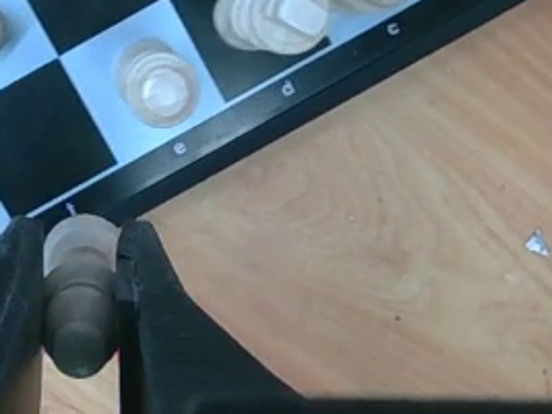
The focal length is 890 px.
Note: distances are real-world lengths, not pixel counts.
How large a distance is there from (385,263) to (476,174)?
3.6 cm

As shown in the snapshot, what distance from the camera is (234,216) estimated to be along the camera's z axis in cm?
25.5

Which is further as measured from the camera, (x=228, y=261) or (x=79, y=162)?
(x=228, y=261)

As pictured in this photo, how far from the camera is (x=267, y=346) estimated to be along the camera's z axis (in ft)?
0.870

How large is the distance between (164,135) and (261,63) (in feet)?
0.102

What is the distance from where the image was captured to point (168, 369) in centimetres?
8.5

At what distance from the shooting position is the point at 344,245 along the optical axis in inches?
10.38

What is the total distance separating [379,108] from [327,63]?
0.096 ft

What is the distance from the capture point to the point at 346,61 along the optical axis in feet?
0.771

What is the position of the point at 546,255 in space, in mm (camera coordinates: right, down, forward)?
(77, 13, 278)

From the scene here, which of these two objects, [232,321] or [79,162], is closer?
[79,162]

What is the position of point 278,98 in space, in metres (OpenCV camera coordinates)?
(0.000, -0.028, 0.233)

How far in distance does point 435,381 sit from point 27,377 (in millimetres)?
195

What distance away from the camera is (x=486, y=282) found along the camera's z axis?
276 mm

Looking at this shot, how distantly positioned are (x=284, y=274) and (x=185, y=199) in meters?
0.036

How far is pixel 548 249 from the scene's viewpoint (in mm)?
278

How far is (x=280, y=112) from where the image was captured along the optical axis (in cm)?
23.4

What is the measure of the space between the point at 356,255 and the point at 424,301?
0.025 m

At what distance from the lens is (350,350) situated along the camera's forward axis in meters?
0.271

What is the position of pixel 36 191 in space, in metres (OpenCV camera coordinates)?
(-0.062, -0.004, 0.224)
